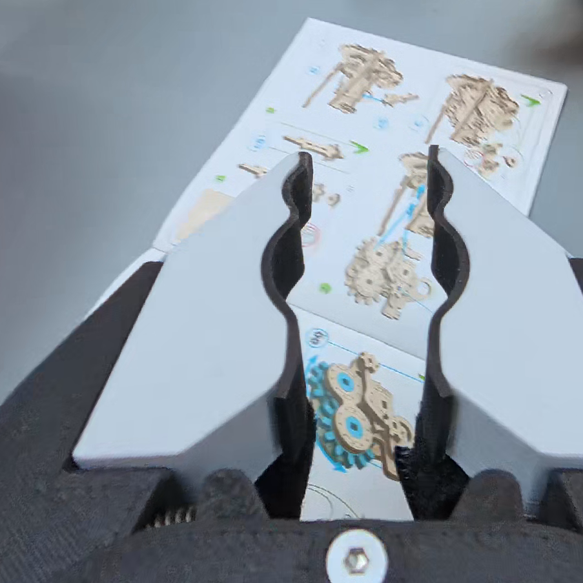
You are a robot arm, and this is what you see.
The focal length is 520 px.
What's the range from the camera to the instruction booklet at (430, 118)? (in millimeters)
232 millimeters.
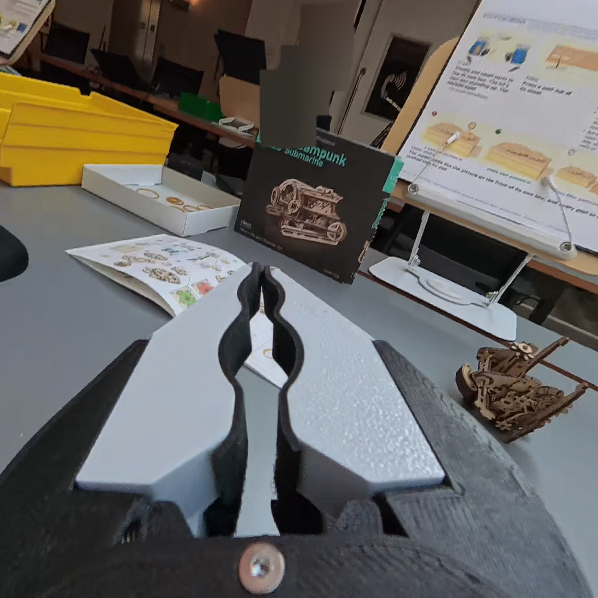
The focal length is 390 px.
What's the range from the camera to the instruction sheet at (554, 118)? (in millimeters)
508 millimeters.
